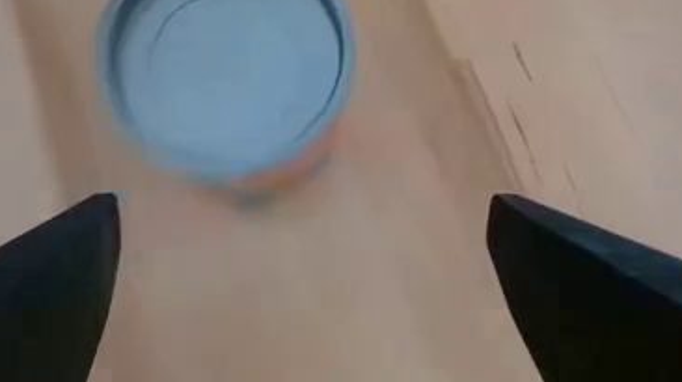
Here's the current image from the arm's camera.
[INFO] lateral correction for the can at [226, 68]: left
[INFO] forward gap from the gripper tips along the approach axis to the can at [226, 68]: 4.6 cm
